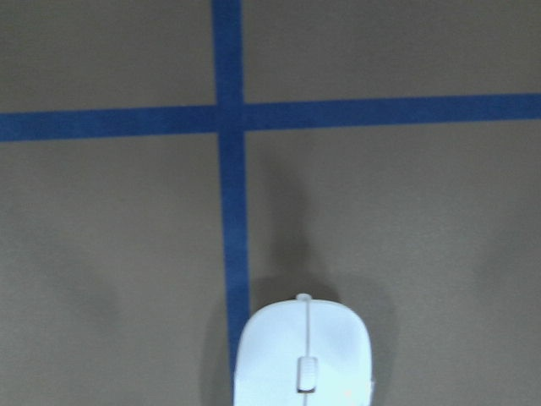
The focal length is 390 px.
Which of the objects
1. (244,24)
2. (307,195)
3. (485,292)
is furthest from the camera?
(485,292)

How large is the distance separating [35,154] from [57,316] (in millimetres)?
69

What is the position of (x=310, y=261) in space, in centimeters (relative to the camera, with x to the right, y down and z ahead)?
(1.7, 2.4, 16.6)

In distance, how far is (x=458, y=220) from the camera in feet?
0.544

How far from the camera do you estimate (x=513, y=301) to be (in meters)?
0.182

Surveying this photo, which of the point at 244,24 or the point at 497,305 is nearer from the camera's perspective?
the point at 244,24

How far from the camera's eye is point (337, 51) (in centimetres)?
13.9

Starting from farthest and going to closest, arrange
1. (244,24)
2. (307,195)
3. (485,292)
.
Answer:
(485,292)
(307,195)
(244,24)

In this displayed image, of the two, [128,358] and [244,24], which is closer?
[244,24]

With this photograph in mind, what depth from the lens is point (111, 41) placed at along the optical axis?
13.2cm

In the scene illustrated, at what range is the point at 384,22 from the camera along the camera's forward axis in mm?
138

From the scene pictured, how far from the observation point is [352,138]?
0.493ft

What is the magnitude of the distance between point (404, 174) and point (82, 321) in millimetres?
147

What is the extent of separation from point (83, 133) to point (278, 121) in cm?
7.1

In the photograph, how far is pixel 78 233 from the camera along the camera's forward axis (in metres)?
0.153

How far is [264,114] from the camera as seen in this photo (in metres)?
0.144

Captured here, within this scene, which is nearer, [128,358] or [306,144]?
[306,144]

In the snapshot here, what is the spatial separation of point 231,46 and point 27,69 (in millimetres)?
69

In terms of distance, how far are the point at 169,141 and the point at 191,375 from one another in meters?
0.107

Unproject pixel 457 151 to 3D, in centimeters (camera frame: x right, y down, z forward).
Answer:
(7.4, -2.1, 15.6)

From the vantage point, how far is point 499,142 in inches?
6.14

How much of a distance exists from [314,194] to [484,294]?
0.312 ft

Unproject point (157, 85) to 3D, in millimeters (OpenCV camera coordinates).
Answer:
(-40, -42, 138)
